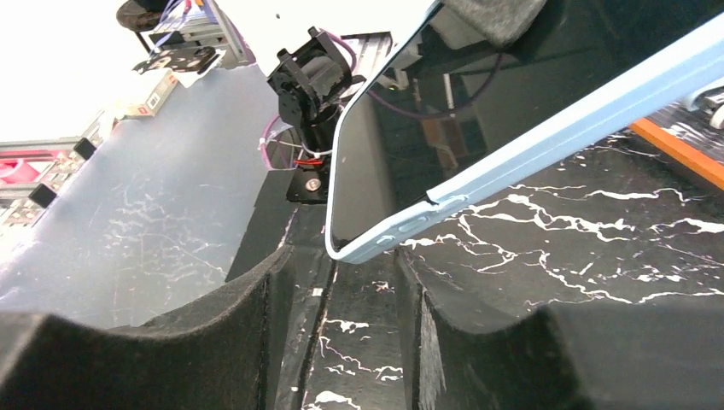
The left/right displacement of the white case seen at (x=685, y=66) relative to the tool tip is 5.6 centimetres right.
